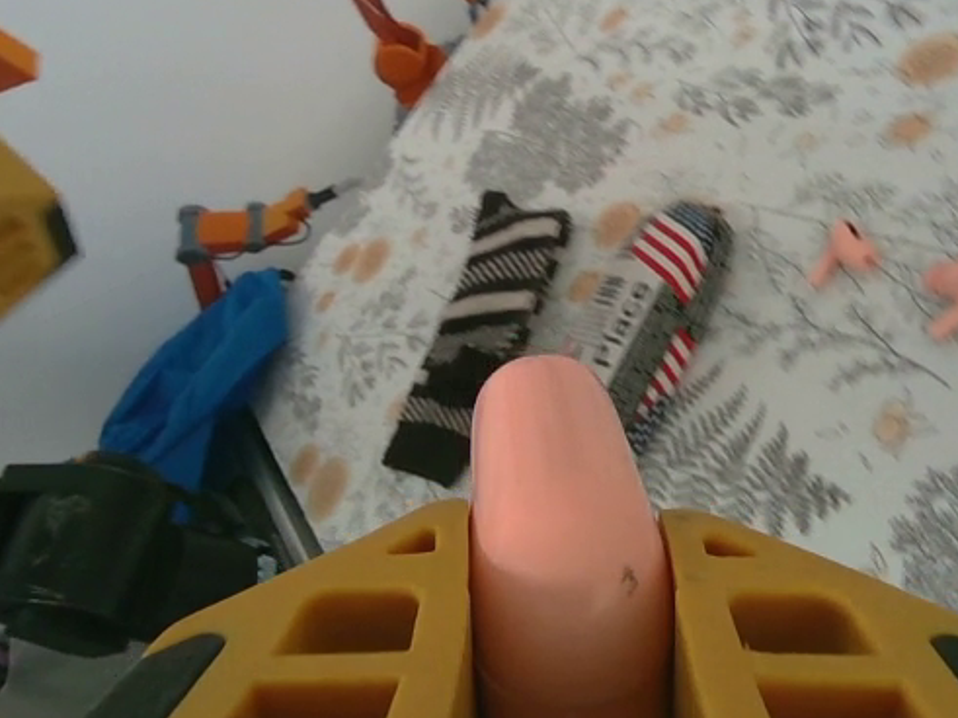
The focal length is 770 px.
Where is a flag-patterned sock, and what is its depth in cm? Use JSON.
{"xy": [660, 295], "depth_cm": 33.0}
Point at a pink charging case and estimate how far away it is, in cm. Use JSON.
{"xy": [551, 525], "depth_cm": 7.8}
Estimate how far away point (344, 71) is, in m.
0.717
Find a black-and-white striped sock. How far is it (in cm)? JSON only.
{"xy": [469, 334], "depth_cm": 43.8}
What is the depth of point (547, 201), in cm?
47.7
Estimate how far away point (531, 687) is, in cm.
7.4
